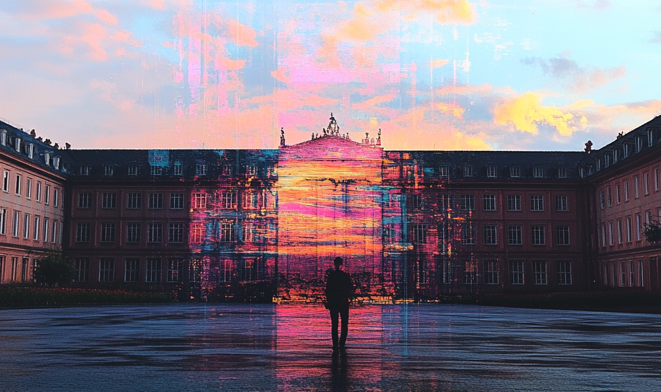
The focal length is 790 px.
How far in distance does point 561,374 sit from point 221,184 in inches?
2644

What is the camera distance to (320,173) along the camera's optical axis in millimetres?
71250

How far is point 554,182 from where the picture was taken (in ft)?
251

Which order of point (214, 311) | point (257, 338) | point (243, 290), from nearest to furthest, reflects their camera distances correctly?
point (257, 338) → point (214, 311) → point (243, 290)

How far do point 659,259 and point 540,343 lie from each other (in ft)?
150

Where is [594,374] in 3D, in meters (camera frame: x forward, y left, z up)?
(11.07, -3.71, -2.51)

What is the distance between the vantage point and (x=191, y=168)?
7831 cm

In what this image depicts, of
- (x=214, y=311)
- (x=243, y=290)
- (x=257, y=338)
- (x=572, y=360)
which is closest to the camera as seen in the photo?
(x=572, y=360)

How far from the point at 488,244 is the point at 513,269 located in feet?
11.4

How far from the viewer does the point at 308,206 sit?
7119 cm

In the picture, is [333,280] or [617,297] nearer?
[333,280]

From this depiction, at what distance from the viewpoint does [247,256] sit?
75.6 meters

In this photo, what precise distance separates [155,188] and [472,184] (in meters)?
30.9

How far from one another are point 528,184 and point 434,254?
11.5 m

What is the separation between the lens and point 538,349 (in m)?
15.3

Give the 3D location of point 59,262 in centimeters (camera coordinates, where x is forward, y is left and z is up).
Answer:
(5803, 1997, -488)

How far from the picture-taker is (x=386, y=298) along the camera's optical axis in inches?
2527

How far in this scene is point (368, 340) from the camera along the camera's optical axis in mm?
17750

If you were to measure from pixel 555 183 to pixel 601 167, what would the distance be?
500 centimetres

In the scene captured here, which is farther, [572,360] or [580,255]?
[580,255]

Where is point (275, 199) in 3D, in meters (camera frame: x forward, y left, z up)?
(75.44, 5.29, -0.34)

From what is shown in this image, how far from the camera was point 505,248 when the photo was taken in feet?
251

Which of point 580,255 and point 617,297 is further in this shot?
point 580,255
